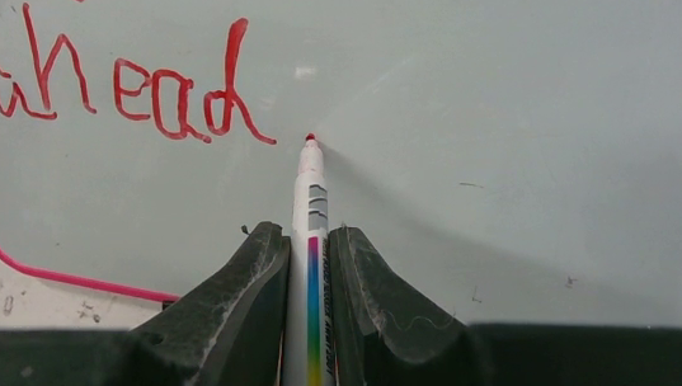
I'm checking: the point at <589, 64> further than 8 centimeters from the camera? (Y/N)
Y

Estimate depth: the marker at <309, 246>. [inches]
5.2 inches

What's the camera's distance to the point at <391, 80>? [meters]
0.173 meters

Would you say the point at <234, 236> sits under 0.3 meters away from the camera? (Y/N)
Y

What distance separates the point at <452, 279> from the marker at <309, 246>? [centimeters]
9.0 centimeters

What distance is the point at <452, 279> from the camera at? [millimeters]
205 millimeters

